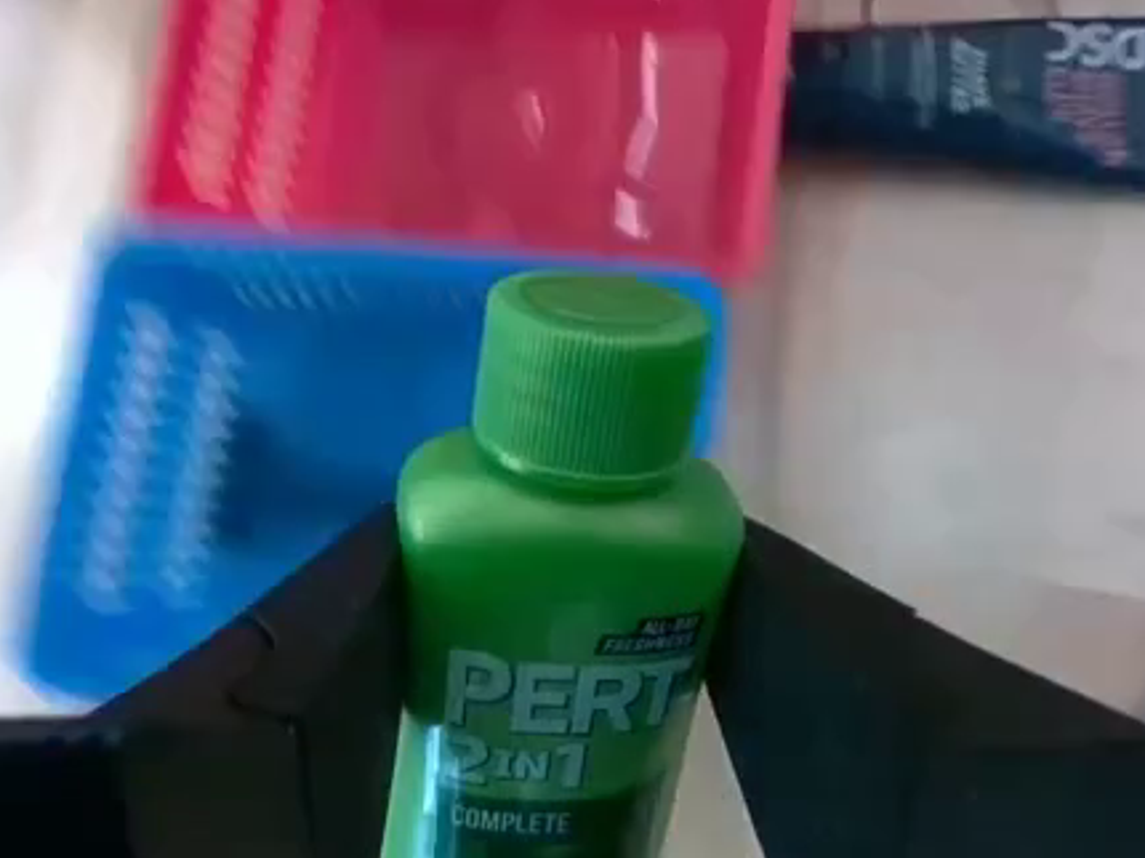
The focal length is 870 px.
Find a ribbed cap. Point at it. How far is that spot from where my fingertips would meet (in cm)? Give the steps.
Where the fingertips would meet: pixel (553, 543), depth ≈ 11.0 cm
Ribbed cap: pixel (600, 379), depth ≈ 8.0 cm
Forward = object depth − fingertip depth = 8.0 − 11.0 = -3.0 cm
Right of the fingertips ≈ 0.2 cm
Down from the fingertips ≈ -2.0 cm
Distance = √(forward² + right² + down²) = √((-3.0)² + 0.2² + (-2.0)²) = 3.6 cm
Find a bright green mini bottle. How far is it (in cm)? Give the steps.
Position in the image: (560, 571)
Opposite edges: (402, 563), (729, 578)
Size in the image = √((729 − 402)² + (578 − 563)²) = 327 px
Actual size ≈ 3.3 cm
Depth = focal length × actual size / size in the image = 870 × 3.3 / 327 = 8.8 cm
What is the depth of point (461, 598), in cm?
8.4
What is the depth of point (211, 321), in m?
0.24
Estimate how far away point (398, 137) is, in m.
0.26
